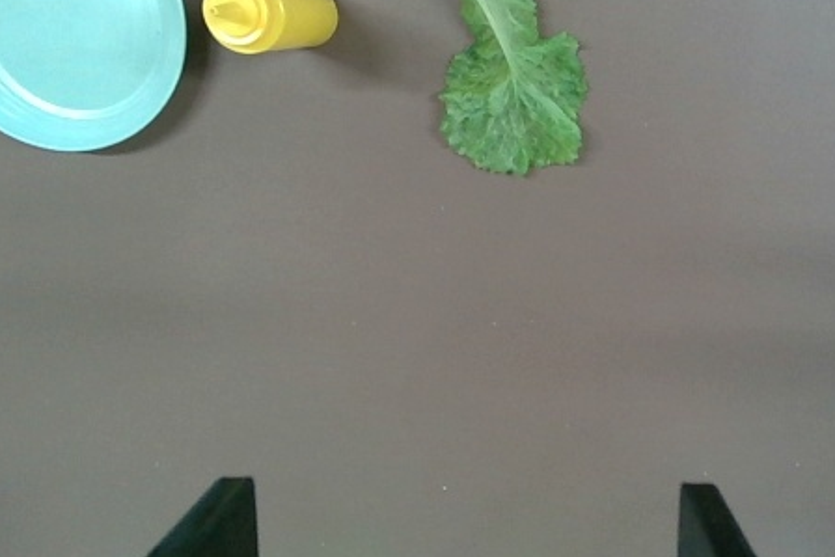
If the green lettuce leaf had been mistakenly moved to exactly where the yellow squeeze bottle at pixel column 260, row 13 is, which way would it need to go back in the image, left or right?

right

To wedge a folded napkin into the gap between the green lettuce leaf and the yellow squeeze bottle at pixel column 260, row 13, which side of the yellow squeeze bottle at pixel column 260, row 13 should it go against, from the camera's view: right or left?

right

